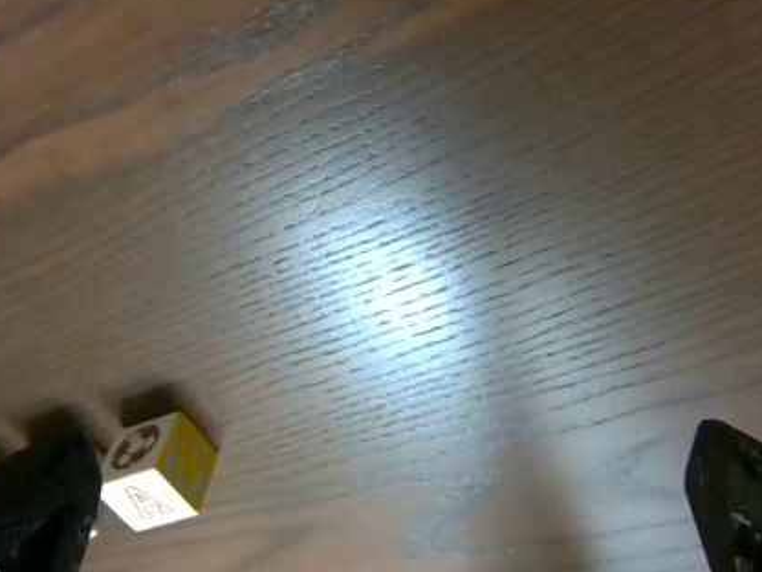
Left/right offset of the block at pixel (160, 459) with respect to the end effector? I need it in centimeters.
8.2cm to the left.
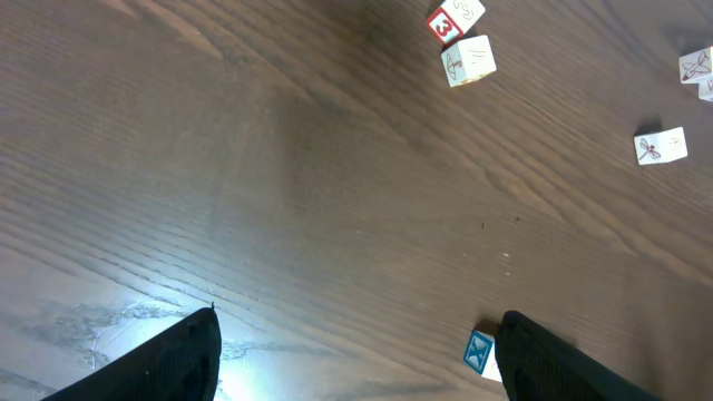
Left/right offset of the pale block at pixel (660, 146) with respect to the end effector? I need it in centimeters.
29.5cm to the right.
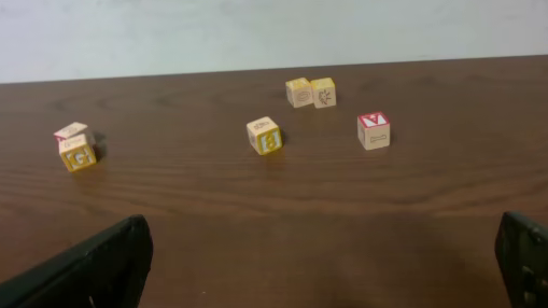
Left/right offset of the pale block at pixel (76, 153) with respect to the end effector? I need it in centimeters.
28.7cm to the left.
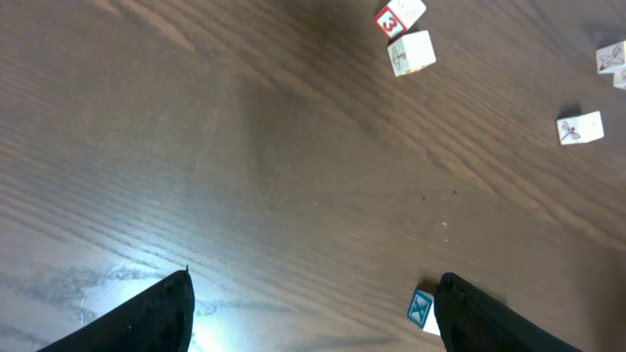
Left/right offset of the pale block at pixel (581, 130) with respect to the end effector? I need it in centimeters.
29.6cm to the right.
